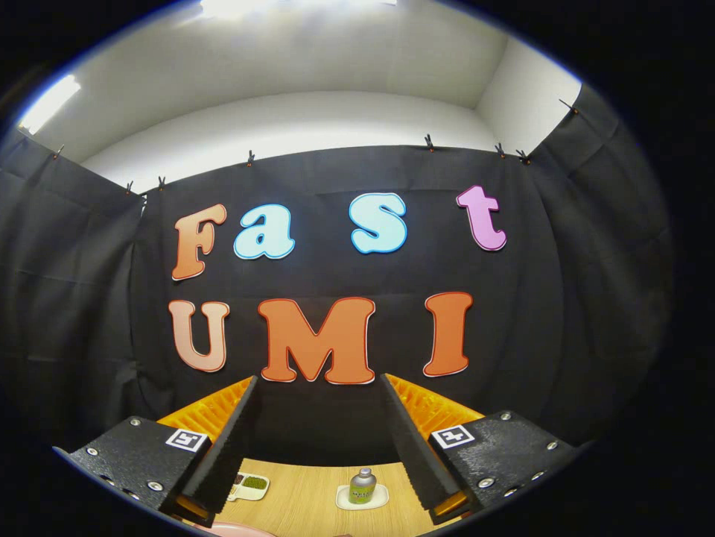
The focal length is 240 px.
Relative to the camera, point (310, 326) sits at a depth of 65 cm.
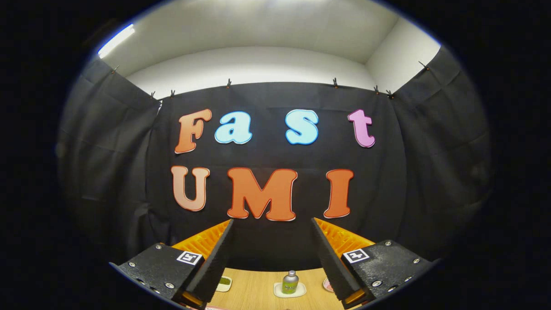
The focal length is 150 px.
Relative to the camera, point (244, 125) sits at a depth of 77 cm.
